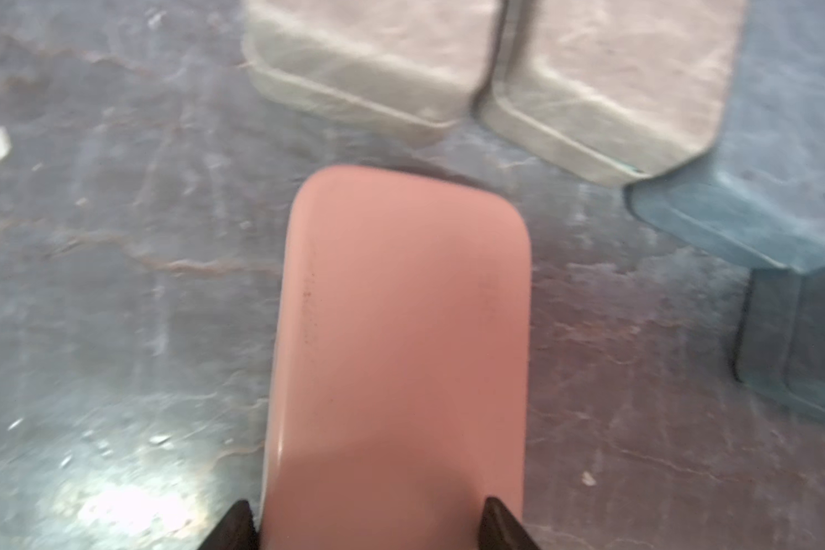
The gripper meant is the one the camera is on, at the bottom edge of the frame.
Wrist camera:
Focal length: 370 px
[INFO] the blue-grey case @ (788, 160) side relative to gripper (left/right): Right.
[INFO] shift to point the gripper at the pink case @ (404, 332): Right: 0.9 cm, then up: 4.2 cm.
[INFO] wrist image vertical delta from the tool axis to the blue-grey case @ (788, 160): Up: 7.6 cm.
